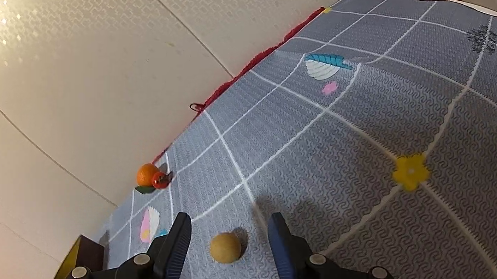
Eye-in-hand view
Q1. How far off is the grey cloth at (x=357, y=160) from the small round tan fruit at (x=225, y=247) in millimetres? Leave out the unit.
A1. 118

Q2. How far is the grey cloth from where the picture was taken in millimetres? Leave out the unit.
A2. 140

Q3. How far should the jaws open to grab the small round tan fruit in millimetres? Leave out the unit.
A3. 24

